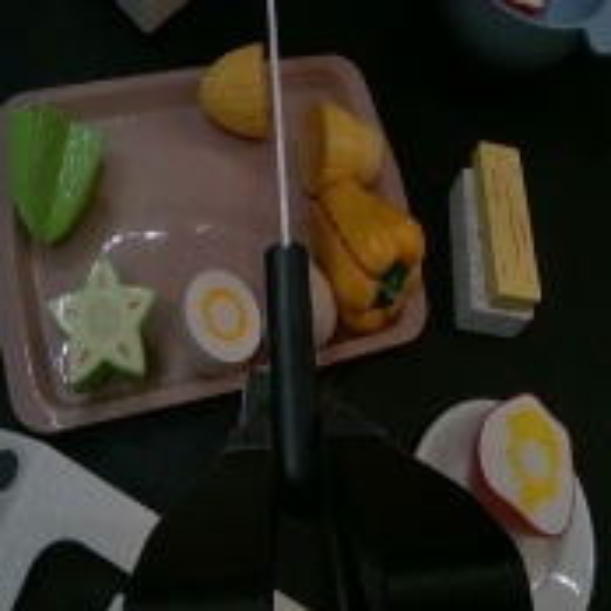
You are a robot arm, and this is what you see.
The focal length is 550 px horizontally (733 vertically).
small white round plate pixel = <458, 444>
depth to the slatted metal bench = not in the image
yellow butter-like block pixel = <500, 233>
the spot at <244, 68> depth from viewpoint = 0.308 m
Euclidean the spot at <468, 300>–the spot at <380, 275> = 0.063 m
